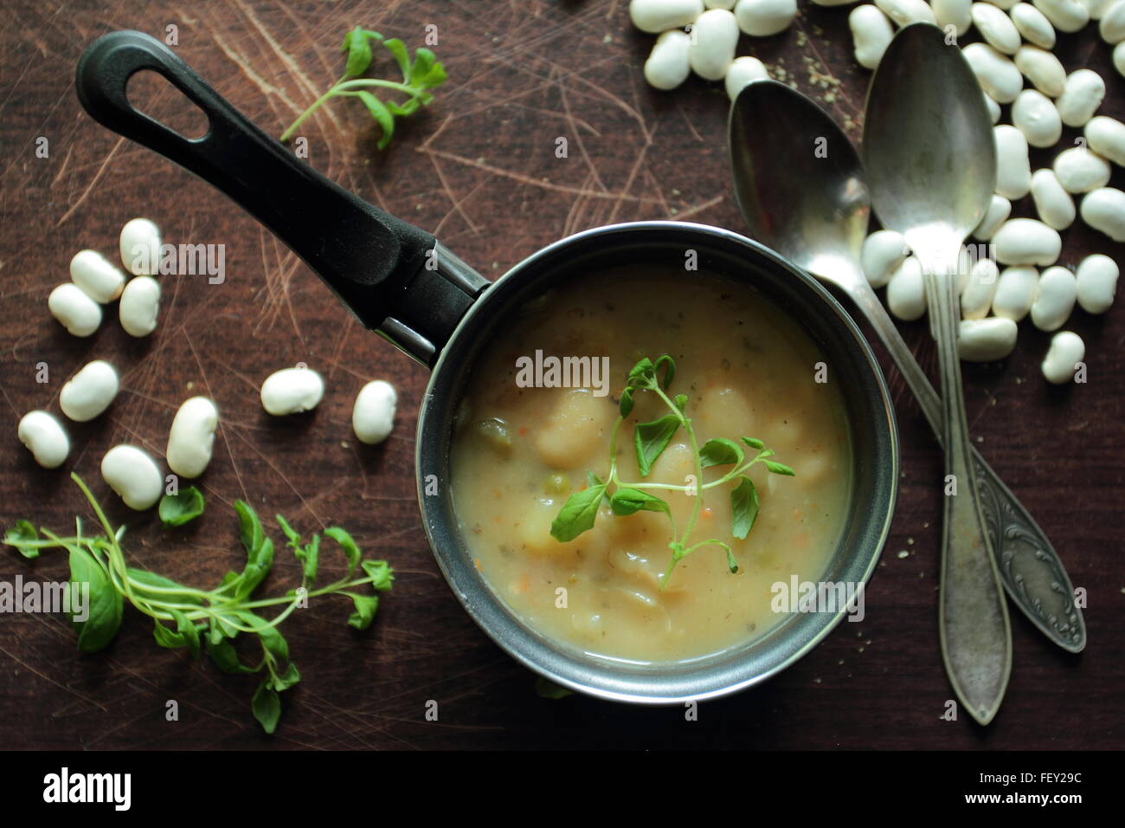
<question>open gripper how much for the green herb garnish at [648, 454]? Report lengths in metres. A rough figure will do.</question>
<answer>approx. 0.06 metres</answer>
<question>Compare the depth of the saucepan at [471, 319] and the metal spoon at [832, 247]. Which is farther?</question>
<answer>the metal spoon</answer>
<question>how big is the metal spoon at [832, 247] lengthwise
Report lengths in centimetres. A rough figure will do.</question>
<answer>approx. 20 centimetres</answer>
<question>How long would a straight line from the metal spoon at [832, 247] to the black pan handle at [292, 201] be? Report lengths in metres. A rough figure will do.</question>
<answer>approx. 0.17 metres</answer>
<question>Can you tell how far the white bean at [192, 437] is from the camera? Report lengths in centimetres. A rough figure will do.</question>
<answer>approx. 47 centimetres</answer>
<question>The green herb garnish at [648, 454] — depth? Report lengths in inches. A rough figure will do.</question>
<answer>approx. 16 inches</answer>
